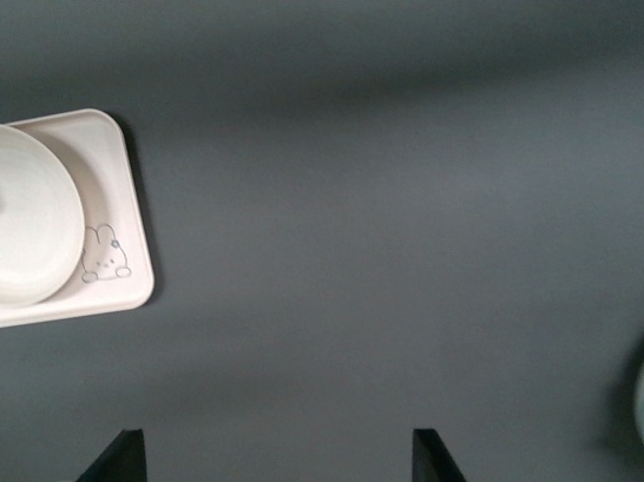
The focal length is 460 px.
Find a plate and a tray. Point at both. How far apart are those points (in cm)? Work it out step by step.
Plate: pixel (10, 256), depth ≈ 52.9 cm
Tray: pixel (112, 277), depth ≈ 52.6 cm
Difference across the image ≈ 12.5 cm
Depth difference = 52.9 - 52.6 = 0.3 cm
Distance = √(difference across the image² + depth difference²) = √(12.5² + 0.3²) = 12.5 cm
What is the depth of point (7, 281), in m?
0.54
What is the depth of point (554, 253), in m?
0.50
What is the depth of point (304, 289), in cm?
51.9
